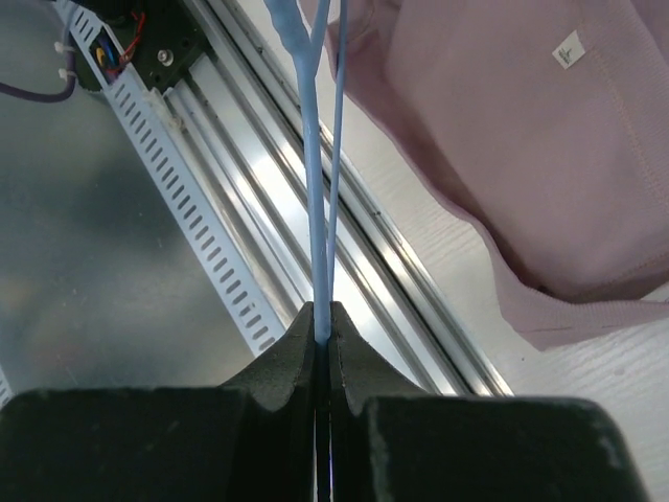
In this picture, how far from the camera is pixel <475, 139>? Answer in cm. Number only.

23.1

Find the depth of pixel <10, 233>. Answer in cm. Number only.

47.1

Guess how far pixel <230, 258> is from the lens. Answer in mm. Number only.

339

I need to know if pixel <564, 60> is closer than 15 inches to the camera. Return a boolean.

True

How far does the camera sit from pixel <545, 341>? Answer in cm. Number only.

23.5

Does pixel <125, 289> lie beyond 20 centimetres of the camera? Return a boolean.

True

